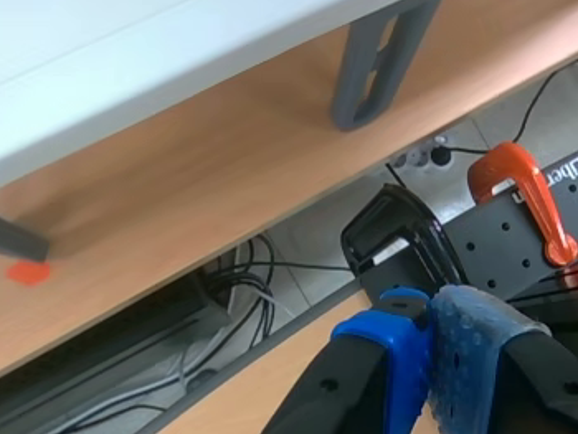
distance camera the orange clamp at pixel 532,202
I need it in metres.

0.446

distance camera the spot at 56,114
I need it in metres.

0.243

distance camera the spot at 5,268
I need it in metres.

0.458

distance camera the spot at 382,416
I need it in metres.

0.102

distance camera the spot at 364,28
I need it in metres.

0.324

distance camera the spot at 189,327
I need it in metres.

0.687

